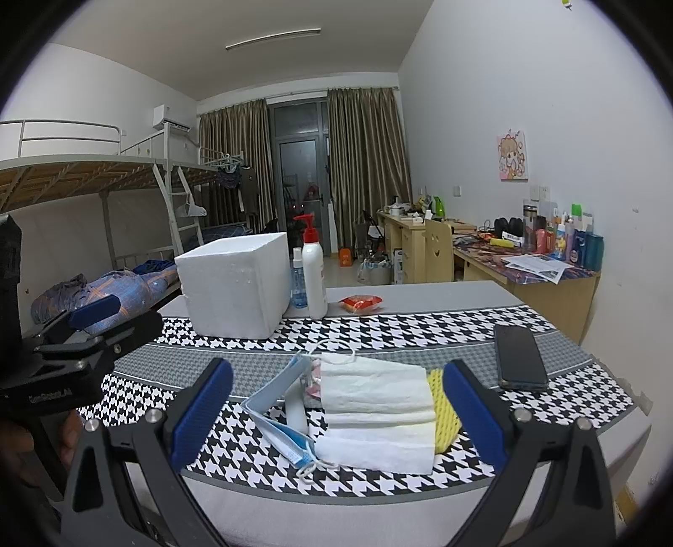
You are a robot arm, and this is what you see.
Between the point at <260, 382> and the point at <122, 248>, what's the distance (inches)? They're about 112.9 inches apart.
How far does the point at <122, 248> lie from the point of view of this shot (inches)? I'd say 80.8 inches.
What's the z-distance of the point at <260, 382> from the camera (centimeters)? I'd say 32.6 centimeters.
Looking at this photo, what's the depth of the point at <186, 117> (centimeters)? It's 293.6 centimeters away.
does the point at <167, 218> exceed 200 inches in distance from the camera no
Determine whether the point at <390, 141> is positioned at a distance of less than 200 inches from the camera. yes
